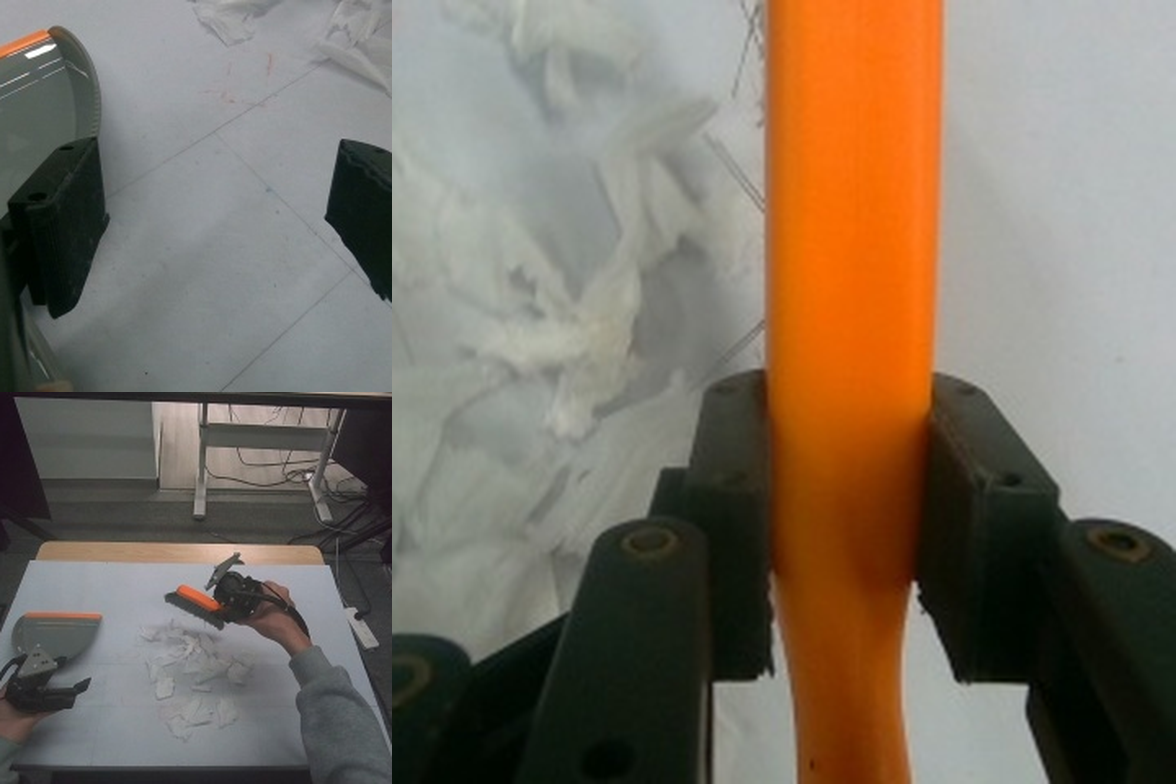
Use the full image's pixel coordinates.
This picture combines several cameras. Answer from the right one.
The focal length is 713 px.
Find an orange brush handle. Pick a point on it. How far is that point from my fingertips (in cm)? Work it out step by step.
Where the fingertips would meet: pixel (832, 433), depth ≈ 11.2 cm
Orange brush handle: pixel (854, 278), depth ≈ 8.8 cm
Ahead = object depth - fingertip depth = 8.8 - 11.2 = -2.4 cm
Right of the fingertips ≈ 0.1 cm
Down from the fingertips ≈ -2.0 cm
Distance = sqrt(ahead^2 + right^2 + down^2) = sqrt((-2.4)^2 + 0.1^2 + (-2.0)^2) = 3.1 cm
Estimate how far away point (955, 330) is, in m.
0.22
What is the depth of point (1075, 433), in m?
0.22
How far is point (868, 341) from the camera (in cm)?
8.9
